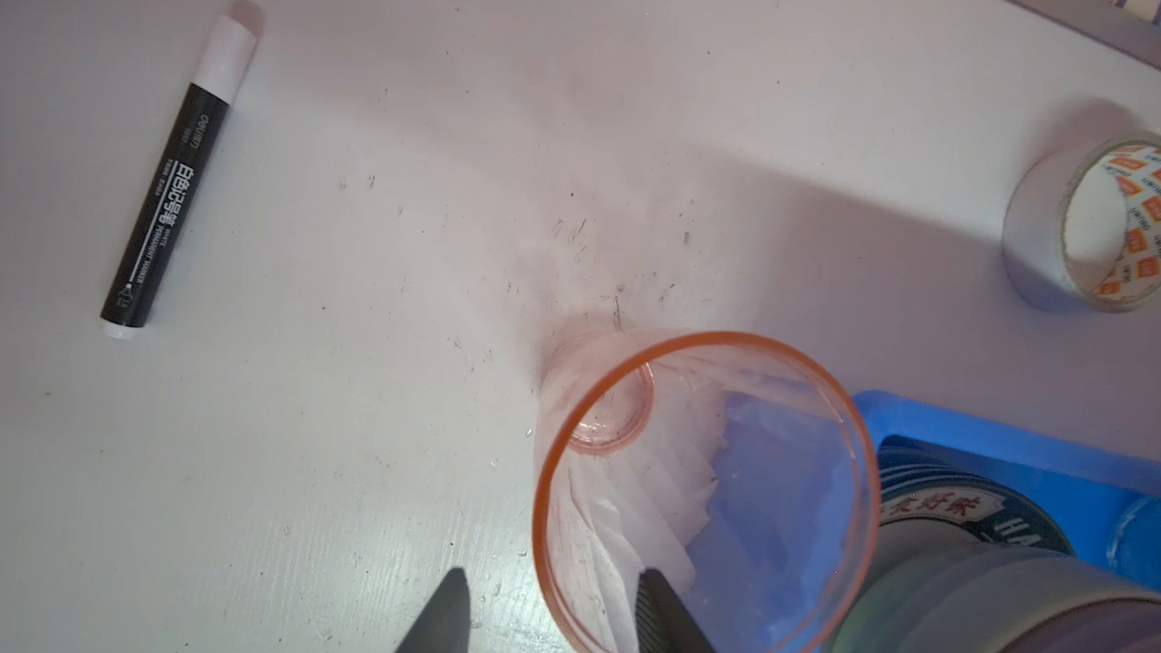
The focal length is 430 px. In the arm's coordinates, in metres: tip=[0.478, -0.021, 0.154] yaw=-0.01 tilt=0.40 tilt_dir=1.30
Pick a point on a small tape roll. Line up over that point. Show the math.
Small tape roll: pixel (1061, 221)
Where the gripper would land: (549, 589)
Offset right in the picture ≈ 0.285 m
Offset up in the picture ≈ 0.103 m
Picture right, in the arm's axes = (cos(yaw), sin(yaw)) = (cos(-0.01), sin(-0.01)) = (1.000, -0.010)
Picture up, in the arm's axes = (-sin(yaw), cos(yaw)) = (0.010, 1.000)
Move = offset right × picture right + offset up × picture up = 0.285 × (1.000, -0.010) + 0.103 × (0.010, 1.000) = (0.286, 0.100) m
Goal = tip + move = (0.478, -0.021) + (0.286, 0.100) = (0.764, 0.079) m
Length of the move = √(0.286² + 0.100²) = 0.303 m
Lined up to begin with (within 0.02 m)? 0.303 ≥ 0.02, so no
